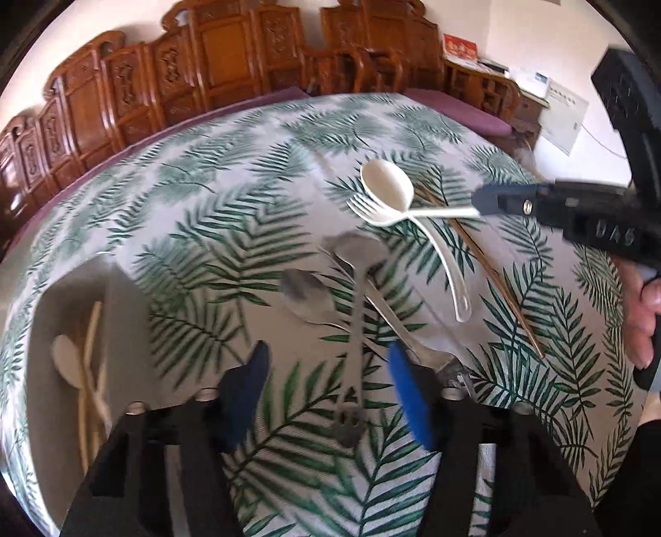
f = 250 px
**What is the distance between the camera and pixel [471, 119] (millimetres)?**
Somewhere near 704 millimetres.

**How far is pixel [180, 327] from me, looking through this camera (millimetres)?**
159 millimetres, roughly.

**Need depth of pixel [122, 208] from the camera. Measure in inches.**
Maybe 10 inches.

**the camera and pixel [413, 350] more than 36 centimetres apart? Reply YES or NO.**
NO

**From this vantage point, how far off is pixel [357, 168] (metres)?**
0.27 metres, roughly.

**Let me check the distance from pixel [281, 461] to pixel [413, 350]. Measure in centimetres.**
10 centimetres or so.

